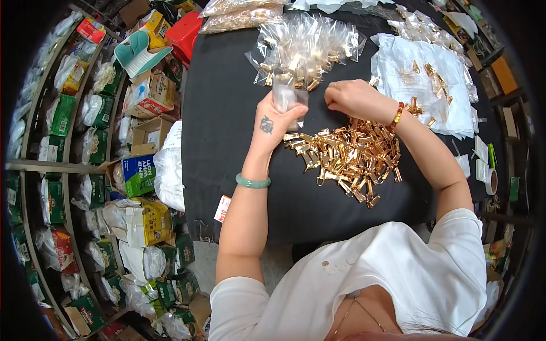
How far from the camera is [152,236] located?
2.393 feet

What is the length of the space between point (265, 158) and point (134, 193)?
891mm

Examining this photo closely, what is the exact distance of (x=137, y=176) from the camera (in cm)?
75.2

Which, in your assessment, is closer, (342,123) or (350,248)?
(350,248)

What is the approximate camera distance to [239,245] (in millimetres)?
269

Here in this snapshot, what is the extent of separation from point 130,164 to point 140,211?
264 millimetres

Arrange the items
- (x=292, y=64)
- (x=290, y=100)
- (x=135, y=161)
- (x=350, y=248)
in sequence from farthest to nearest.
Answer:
1. (x=135, y=161)
2. (x=292, y=64)
3. (x=290, y=100)
4. (x=350, y=248)

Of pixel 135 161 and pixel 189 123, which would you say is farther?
pixel 135 161

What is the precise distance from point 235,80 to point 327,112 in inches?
8.49

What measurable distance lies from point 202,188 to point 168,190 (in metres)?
0.14

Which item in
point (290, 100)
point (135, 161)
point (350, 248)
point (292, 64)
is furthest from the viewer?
point (135, 161)

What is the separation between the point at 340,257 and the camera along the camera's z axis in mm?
214

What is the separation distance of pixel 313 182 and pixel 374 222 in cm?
15.5

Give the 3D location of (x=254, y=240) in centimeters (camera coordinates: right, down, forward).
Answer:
(-3.0, 10.4, 27.8)

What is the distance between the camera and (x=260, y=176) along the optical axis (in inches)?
11.39

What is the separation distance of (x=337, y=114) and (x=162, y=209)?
0.98 meters

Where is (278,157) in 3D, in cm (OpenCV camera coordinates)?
(1.1, -4.0, 33.5)

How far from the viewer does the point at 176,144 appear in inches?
15.68

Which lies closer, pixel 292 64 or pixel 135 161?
pixel 292 64

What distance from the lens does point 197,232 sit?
1.151ft

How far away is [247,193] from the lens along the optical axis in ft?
0.93

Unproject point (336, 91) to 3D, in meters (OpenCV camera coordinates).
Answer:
(0.106, -0.144, 0.251)

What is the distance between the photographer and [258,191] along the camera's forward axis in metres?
0.29
